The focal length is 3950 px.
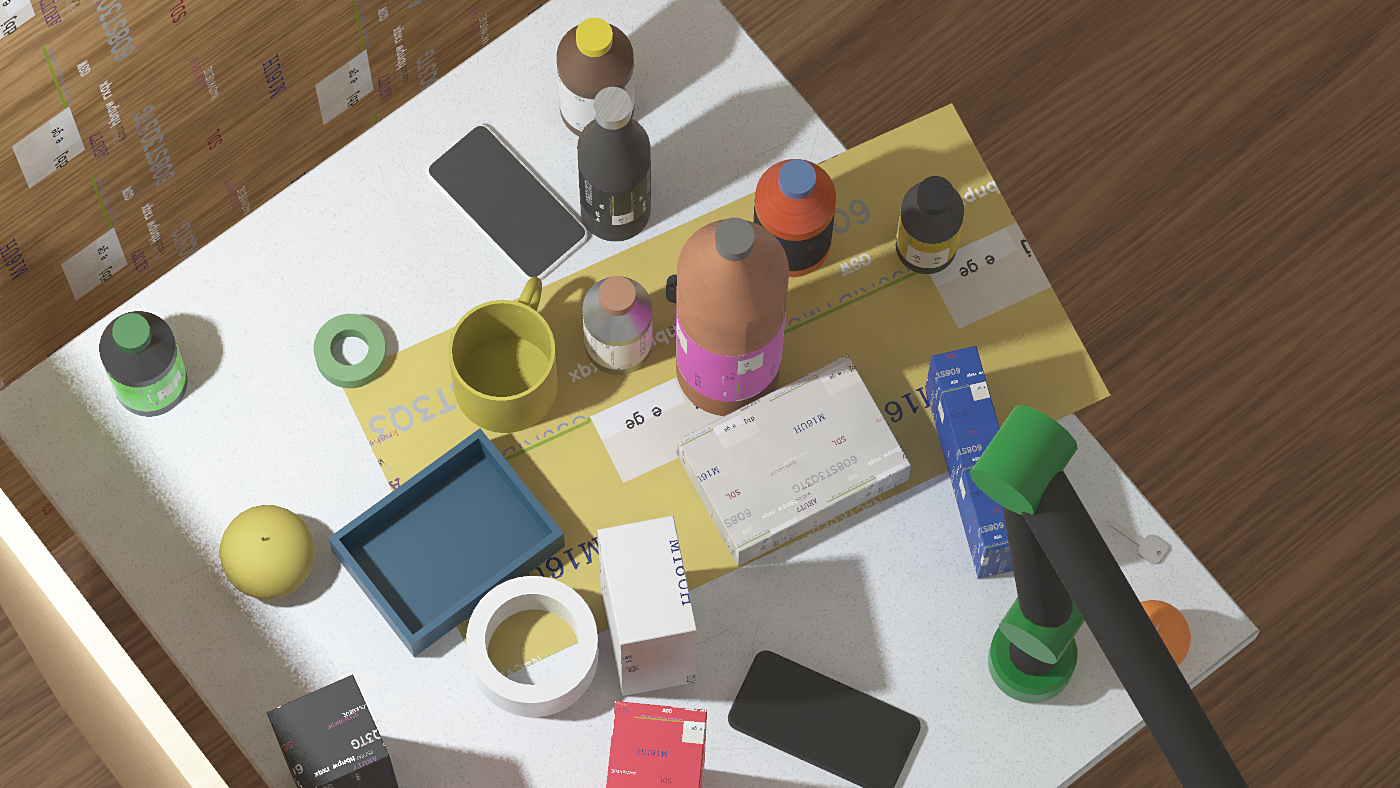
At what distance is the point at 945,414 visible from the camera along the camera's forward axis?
322.8 centimetres

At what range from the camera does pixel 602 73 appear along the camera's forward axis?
326.6cm

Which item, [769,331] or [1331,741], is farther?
[1331,741]

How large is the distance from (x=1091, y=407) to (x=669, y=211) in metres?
1.019

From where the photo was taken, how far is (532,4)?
385.1cm

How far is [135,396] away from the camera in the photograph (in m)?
3.246

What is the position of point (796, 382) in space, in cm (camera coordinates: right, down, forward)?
(8.0, -0.9, 326.5)

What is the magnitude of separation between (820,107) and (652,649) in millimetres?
1377

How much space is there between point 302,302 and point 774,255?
1.540ft

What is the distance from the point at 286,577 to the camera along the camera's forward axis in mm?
3196

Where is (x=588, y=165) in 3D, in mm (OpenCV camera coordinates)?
(-91, -186, 3215)

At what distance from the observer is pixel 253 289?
3.333 m

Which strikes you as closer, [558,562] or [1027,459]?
[1027,459]

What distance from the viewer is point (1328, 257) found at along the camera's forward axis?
431.6cm

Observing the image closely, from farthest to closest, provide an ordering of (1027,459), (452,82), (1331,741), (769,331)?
(1331,741) → (452,82) → (769,331) → (1027,459)

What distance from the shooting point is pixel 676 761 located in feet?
9.853

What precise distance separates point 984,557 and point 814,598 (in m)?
0.151

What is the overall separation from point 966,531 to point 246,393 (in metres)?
0.611

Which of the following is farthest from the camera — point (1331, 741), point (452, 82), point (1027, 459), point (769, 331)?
point (1331, 741)

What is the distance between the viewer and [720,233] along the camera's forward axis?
302.0cm

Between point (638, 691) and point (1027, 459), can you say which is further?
point (638, 691)

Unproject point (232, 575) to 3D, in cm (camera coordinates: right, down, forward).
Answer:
(-37.9, 14.7, 320.1)

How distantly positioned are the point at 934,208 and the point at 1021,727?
16.90 inches
